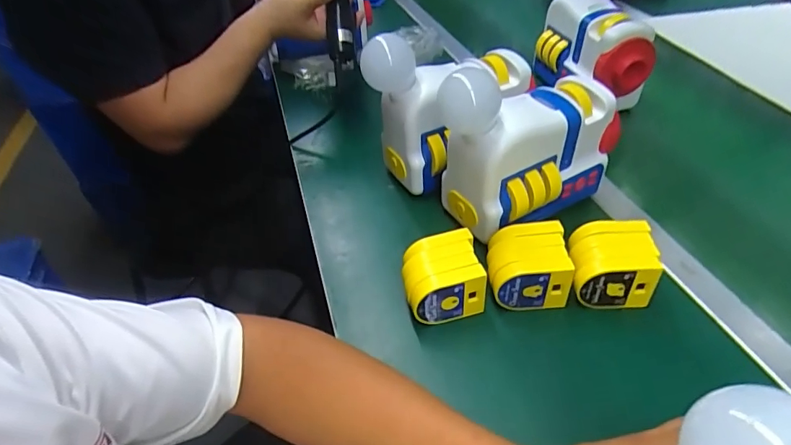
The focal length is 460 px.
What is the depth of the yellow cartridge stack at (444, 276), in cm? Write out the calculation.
Edges: (432, 235), (453, 321)
True span ≈ 9.1 cm
Span in pixels = √((453 - 432)² + (321 - 235)²) = 89 px
Depth = focal length · true span / span in pixels = 460 · 9.1 / 89 = 47.0 cm
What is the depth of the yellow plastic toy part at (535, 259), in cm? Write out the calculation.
Edges: (531, 222), (531, 310)
True span ≈ 9.1 cm
Span in pixels = 310 - 222 = 88 px
Depth = focal length · true span / span in pixels = 460 · 9.1 / 88 = 47.6 cm
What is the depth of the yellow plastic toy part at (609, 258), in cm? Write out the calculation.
Edges: (572, 263), (662, 263)
True span ≈ 9.2 cm
Span in pixels = 662 - 572 = 90 px
Depth = focal length · true span / span in pixels = 460 · 9.2 / 90 = 47.0 cm
